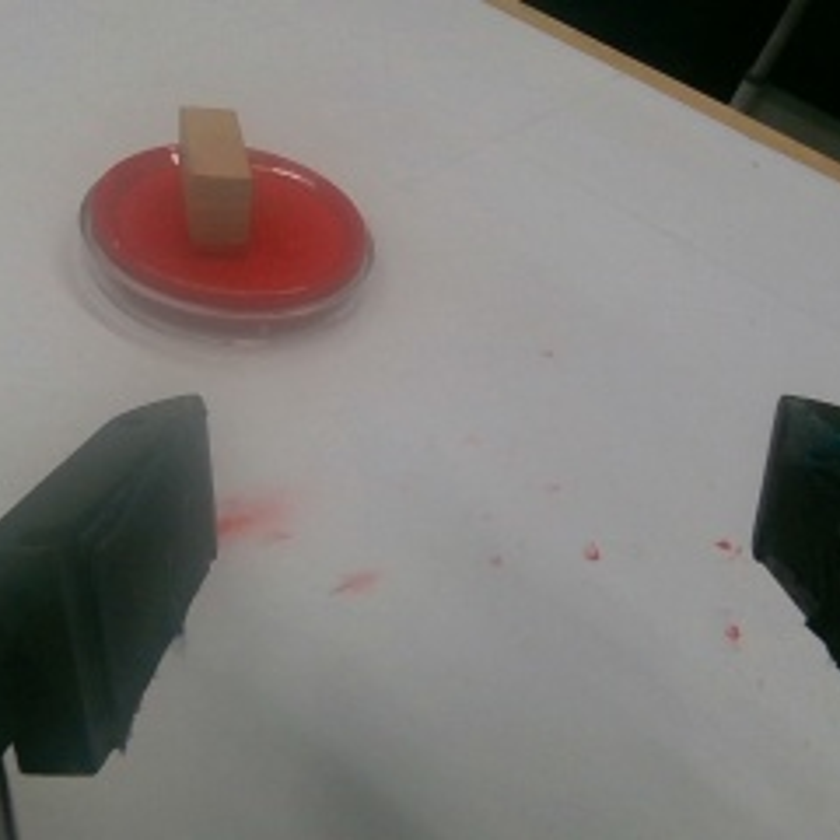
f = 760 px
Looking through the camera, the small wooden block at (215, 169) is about 18.5 centimetres away.
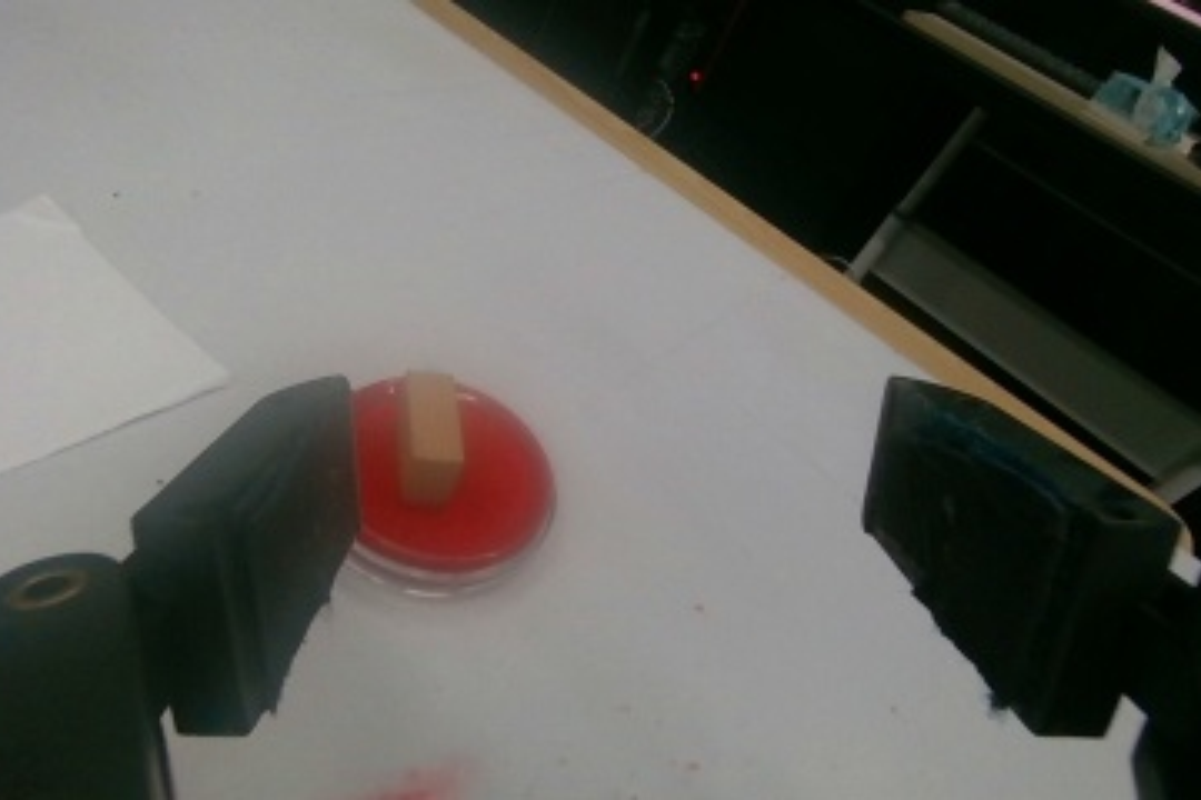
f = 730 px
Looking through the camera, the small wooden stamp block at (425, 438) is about 20.3 centimetres away.
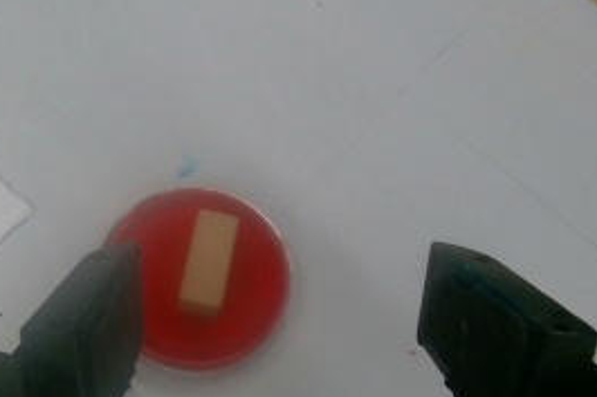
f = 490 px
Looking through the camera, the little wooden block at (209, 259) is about 17.4 centimetres away.
